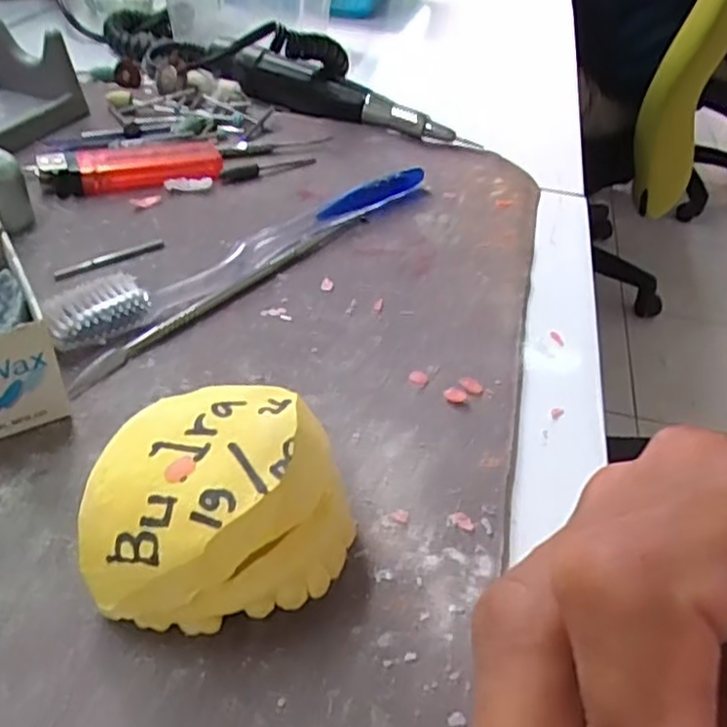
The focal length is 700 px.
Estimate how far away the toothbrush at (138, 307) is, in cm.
27.9
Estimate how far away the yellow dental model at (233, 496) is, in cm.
16.6
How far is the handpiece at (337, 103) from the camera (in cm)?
39.0
